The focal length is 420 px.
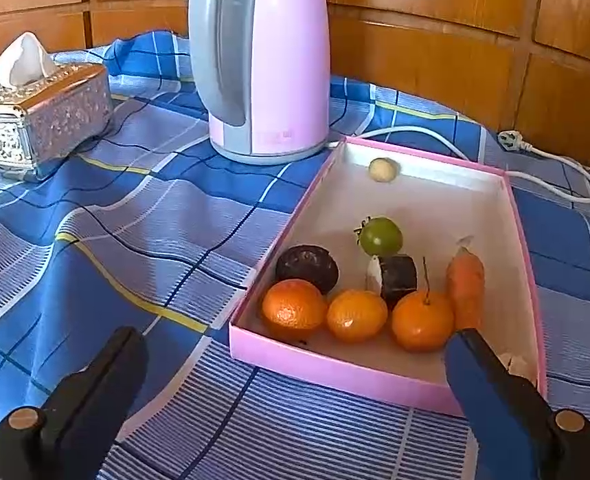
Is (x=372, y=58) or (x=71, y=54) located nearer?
(x=372, y=58)

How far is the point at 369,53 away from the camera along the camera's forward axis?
1.846 ft

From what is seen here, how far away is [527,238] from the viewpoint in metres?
0.376

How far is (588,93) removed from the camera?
47.9 centimetres

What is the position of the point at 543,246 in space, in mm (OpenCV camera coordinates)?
(247, 10, 368)

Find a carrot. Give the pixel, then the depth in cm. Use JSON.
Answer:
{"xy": [466, 280], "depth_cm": 27.5}

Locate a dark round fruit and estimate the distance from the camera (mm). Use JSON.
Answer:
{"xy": [308, 269], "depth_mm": 284}

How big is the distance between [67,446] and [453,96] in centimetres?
61.5

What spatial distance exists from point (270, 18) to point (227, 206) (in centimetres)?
18.5

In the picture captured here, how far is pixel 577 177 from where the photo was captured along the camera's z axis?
472 mm

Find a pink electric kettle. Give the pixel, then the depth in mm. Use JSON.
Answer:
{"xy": [261, 51], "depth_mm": 377}

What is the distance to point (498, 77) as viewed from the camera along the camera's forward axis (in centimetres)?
52.1

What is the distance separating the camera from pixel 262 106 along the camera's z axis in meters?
0.411

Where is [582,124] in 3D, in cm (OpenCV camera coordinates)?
(43.0, -16.4, 50.8)

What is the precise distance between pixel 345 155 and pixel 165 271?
24.6 cm

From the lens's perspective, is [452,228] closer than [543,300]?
No

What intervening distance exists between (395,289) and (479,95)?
419mm

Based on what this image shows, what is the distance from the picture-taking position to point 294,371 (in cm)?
23.1

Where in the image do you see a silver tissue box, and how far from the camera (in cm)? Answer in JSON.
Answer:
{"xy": [42, 122], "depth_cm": 39.6}

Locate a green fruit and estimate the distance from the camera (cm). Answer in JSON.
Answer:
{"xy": [382, 235], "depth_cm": 31.9}

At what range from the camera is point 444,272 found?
1.056 ft

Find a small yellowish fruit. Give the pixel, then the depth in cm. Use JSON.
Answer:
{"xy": [382, 168], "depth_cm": 42.3}

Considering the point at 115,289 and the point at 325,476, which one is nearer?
the point at 325,476
